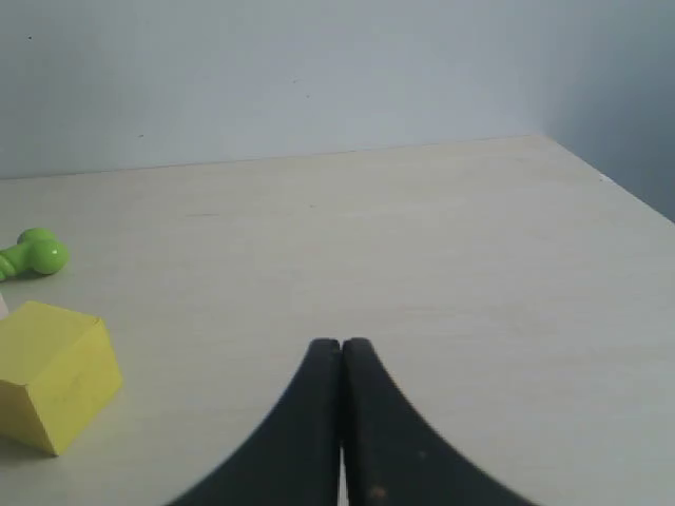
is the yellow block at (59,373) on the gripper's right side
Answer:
No
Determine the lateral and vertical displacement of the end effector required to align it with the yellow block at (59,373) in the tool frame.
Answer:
Shift 16.0 cm to the left and 10.9 cm down.
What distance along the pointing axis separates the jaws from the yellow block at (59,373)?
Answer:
Estimated 15.7 cm.
